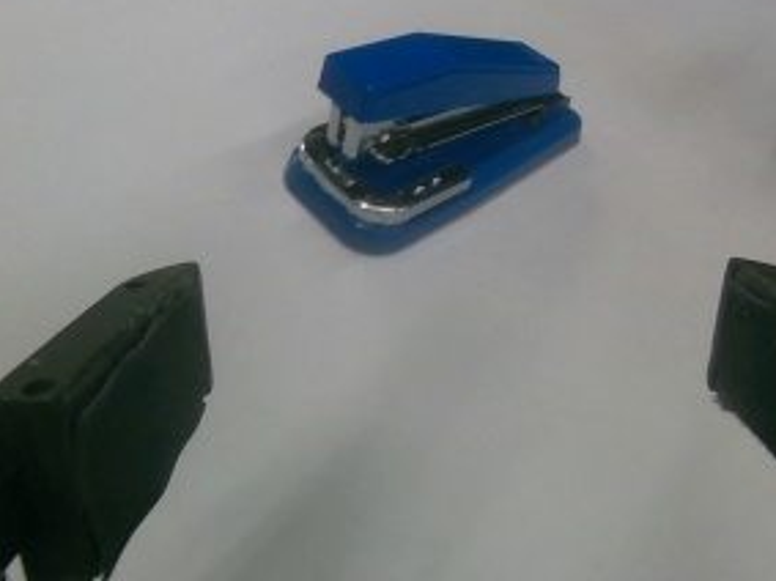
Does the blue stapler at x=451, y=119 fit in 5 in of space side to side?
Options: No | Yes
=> Yes
